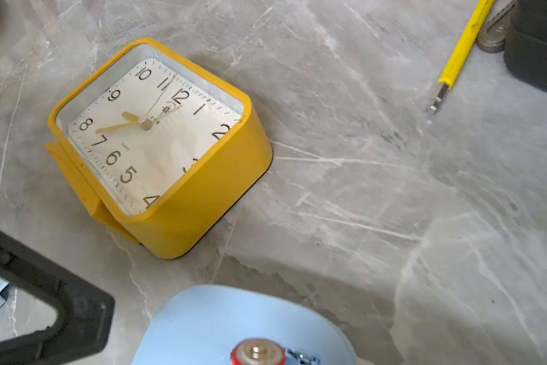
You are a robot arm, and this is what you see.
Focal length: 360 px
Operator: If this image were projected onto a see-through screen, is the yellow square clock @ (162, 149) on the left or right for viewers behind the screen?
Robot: right
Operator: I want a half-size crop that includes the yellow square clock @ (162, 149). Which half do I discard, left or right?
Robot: right
